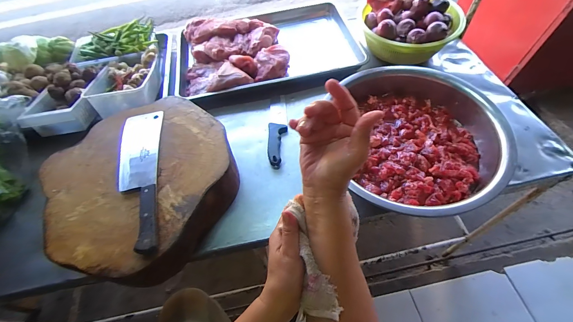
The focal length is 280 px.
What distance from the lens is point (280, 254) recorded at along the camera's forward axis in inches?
14.06

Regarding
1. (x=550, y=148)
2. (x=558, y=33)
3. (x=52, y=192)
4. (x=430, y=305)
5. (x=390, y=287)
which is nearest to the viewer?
(x=52, y=192)

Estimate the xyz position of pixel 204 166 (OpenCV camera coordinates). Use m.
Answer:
(-0.175, 0.012, 0.600)

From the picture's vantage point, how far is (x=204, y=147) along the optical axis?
0.626m

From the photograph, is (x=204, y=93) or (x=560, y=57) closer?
(x=204, y=93)

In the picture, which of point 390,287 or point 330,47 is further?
point 330,47

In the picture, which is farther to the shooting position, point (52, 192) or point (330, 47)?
point (330, 47)

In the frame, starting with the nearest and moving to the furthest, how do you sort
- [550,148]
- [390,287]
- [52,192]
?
1. [52,192]
2. [550,148]
3. [390,287]

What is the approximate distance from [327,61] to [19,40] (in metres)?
1.170

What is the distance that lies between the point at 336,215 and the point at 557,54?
5.961 feet

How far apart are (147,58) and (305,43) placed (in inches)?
31.36

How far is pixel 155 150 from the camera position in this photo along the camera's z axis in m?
0.627

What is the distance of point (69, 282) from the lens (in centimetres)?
58.5

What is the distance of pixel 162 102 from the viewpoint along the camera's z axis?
0.728 metres

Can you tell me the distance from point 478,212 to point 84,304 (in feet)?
5.808

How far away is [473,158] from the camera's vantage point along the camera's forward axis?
0.599 m

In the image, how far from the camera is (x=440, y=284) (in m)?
1.102

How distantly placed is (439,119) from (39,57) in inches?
44.77

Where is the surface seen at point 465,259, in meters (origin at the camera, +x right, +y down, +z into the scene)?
(0.757, 0.416, 1.184)

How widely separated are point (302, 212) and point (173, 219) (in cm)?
29.0

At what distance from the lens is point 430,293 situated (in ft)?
3.555

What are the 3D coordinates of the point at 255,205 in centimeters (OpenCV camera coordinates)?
(-7.2, 10.3, 64.8)

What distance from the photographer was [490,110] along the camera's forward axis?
0.583m
